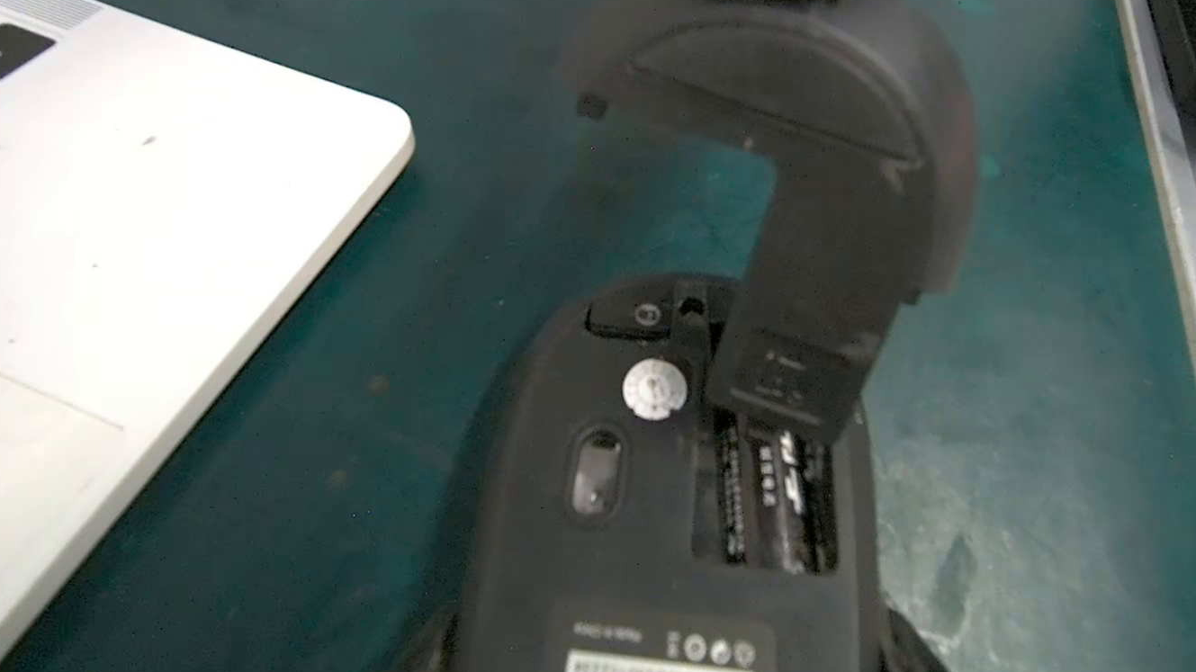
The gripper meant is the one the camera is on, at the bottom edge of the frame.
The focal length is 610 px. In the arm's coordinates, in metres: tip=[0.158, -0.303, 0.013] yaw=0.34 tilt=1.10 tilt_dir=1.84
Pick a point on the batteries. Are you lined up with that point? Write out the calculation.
Batteries: pixel (768, 497)
Spot straight below the gripper: (669, 643)
Error right in the image: about 0.011 m
Error up in the image: about 0.014 m
Image right, in the arm's axes = (cos(yaw), sin(yaw)) = (cos(0.34), sin(0.34)) = (0.943, 0.333)
Image up, in the arm's axes = (-sin(yaw), cos(yaw)) = (-0.333, 0.943)
Move = error right * image right + error up * image up = 0.011 * (0.943, 0.333) + 0.014 * (-0.333, 0.943) = (0.006, 0.017) m
New position = tip + move = (0.158, -0.303) + (0.006, 0.017) = (0.164, -0.286) m
Length of the move = sqrt(0.006^2 + 0.017^2) = 0.018 m
Lined up (within 0.02 m)? 0.018 < 0.02, so yes
